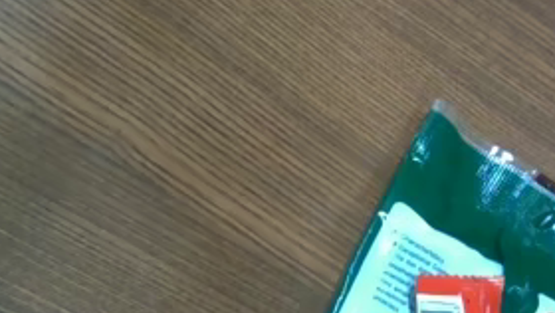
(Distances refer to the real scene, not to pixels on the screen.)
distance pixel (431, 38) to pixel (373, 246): 9 centimetres
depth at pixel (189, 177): 23 centimetres
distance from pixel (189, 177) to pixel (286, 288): 6 centimetres
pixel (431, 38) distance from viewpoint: 28 centimetres
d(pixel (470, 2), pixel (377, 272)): 12 centimetres
